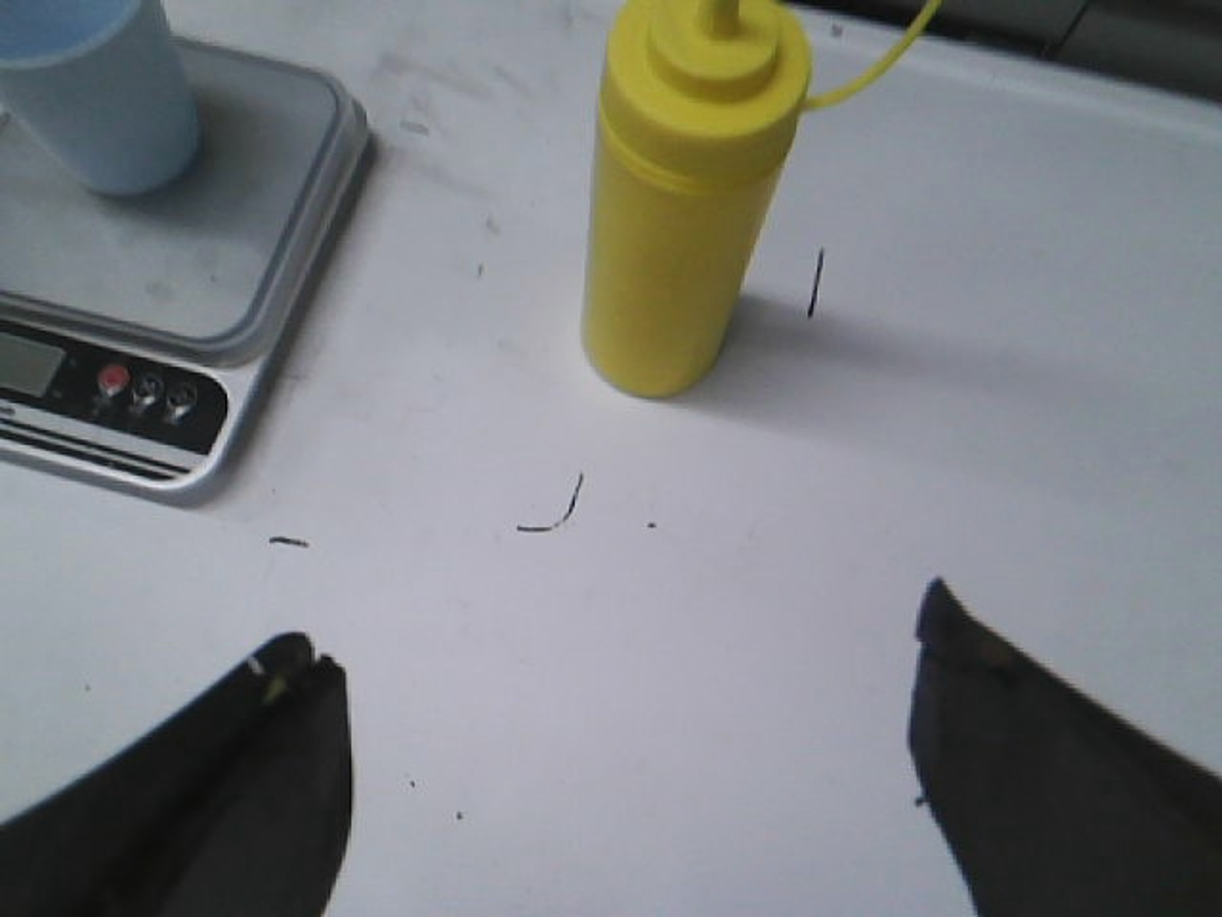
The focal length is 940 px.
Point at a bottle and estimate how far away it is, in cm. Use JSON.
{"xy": [707, 77], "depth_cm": 26.0}
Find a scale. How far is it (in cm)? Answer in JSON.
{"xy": [149, 306], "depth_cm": 37.6}
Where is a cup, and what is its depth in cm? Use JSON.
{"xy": [90, 67], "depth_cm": 32.1}
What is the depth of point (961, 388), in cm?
42.7
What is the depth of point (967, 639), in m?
0.10
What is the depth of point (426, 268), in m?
0.43
